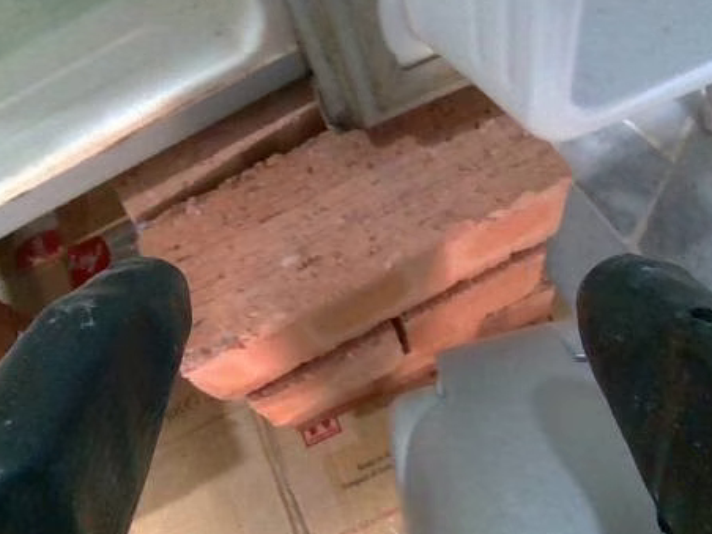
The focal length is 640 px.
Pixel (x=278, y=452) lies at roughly 450 millimetres from the camera.
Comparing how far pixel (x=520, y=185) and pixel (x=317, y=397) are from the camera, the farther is pixel (x=317, y=397).
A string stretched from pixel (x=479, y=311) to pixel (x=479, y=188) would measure 99 millimetres.
